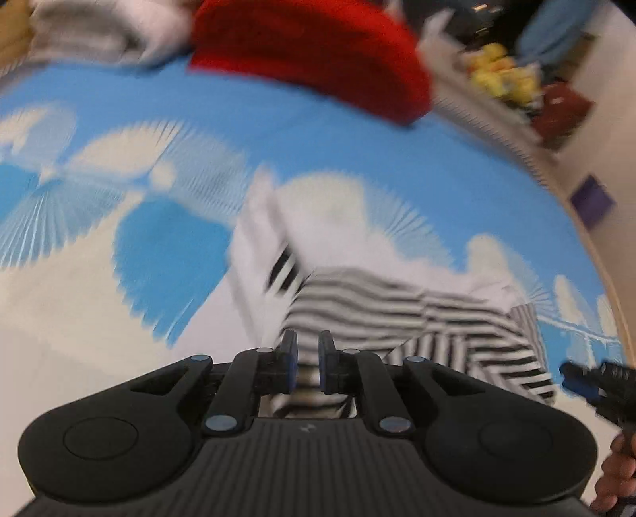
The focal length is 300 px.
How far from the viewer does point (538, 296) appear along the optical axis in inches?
16.99

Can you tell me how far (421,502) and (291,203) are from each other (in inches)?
12.64

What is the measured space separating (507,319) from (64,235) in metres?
0.548

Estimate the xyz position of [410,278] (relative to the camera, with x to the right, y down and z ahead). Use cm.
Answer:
(11.7, 1.7, 33.1)

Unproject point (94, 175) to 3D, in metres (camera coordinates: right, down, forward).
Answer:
(-0.259, -0.107, 0.277)

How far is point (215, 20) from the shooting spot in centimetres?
42.3

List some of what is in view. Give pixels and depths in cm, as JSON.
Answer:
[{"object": "black-and-white striped garment", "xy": [397, 313], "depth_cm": 29.6}, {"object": "folded red cloth", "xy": [313, 47], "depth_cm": 48.4}]

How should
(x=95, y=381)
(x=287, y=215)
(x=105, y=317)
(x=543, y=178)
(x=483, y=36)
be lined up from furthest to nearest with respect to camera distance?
(x=483, y=36)
(x=543, y=178)
(x=287, y=215)
(x=105, y=317)
(x=95, y=381)

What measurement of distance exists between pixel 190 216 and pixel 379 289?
0.211 metres

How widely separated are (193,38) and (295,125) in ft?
1.113

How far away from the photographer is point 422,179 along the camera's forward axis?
0.496 m

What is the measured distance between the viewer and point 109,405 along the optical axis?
5.6 cm

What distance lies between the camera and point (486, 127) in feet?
3.302

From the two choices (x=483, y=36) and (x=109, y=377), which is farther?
(x=483, y=36)

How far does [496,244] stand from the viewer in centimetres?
46.7

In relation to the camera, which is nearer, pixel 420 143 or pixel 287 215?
pixel 287 215

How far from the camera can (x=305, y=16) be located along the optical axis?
41.9cm

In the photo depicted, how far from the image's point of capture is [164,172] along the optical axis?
0.314 metres
